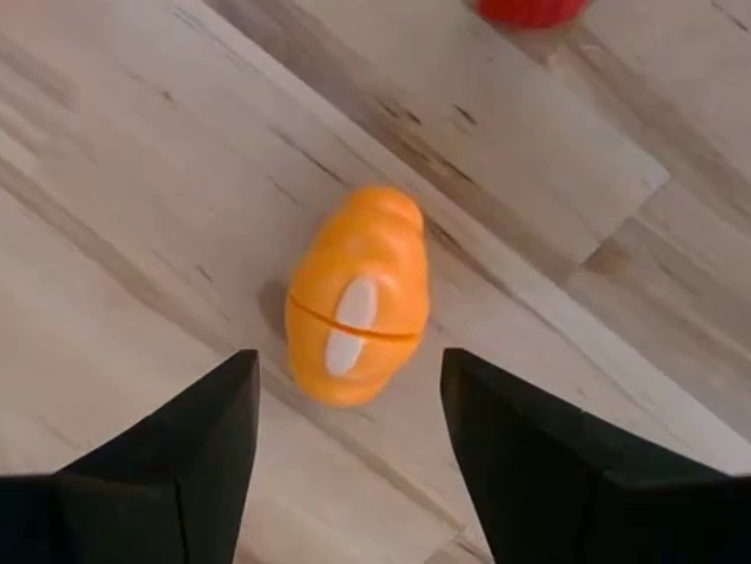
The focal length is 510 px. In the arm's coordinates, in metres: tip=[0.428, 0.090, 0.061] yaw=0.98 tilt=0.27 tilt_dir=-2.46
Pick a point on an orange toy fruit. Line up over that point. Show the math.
Orange toy fruit: at (359, 303)
Going straight down, the gripper lands at: (378, 317)
Error right in the image ≈ -0.005 m
Error up in the image ≈ 0.004 m
Image right, in the arm's axes = (cos(yaw), sin(yaw)) = (cos(0.98), sin(0.98)) = (0.557, 0.830)
Image up, in the arm's axes = (-sin(yaw), cos(yaw)) = (-0.830, 0.557)
Move = error right · image right + error up · image up = -0.005 · (0.557, 0.830) + 0.004 · (-0.830, 0.557) = (-0.006, -0.002) m
Target = tip + move = (0.428, 0.090) + (-0.006, -0.002) = (0.422, 0.088) m
Length of the move = √((-0.006)² + (-0.002)²) = 0.006 m
Already lined up (within 0.02 m)? 0.006 < 0.02, so yes
